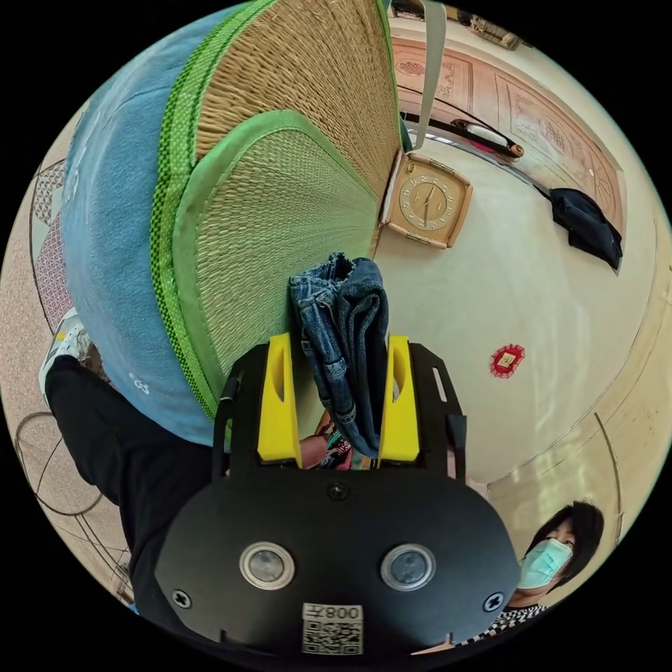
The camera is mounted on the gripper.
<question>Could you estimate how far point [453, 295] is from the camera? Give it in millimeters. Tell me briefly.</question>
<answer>Somewhere near 1188mm.</answer>
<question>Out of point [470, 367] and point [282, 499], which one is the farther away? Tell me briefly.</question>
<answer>Point [470, 367] is farther.</answer>
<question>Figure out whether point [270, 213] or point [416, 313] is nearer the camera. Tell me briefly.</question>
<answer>Looks like point [270, 213].</answer>
